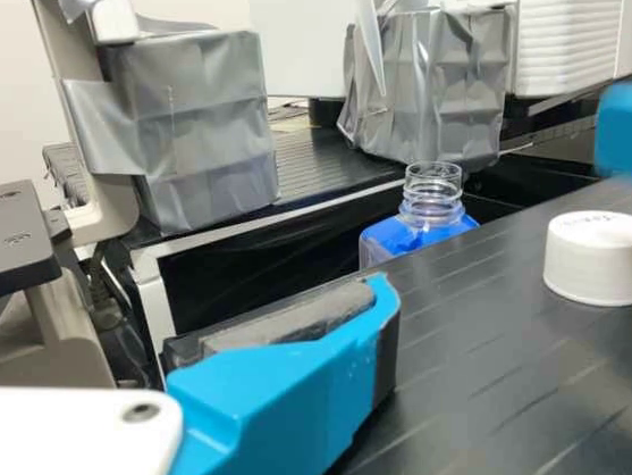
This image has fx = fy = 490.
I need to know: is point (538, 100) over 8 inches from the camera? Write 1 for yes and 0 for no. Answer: 1
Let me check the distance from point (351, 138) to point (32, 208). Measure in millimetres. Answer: 274 millimetres
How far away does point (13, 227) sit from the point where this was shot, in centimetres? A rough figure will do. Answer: 27 centimetres
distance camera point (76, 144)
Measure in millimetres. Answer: 292 millimetres
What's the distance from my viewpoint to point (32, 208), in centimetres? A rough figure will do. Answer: 30 centimetres
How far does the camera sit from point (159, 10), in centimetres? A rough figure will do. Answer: 102 centimetres
